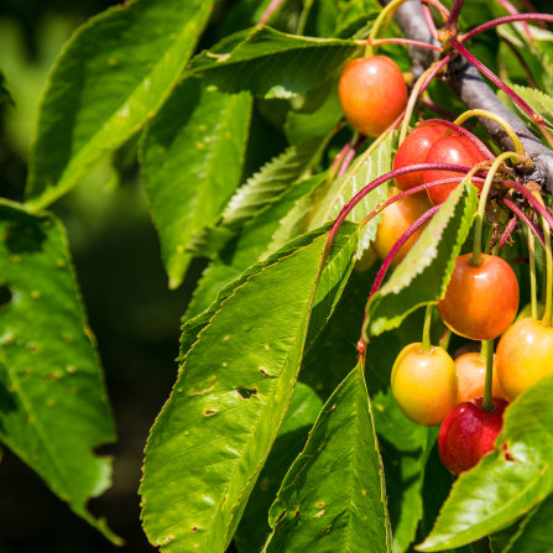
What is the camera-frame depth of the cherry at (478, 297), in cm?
75.2
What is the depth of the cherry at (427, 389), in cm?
76.3
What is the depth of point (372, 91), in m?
0.805
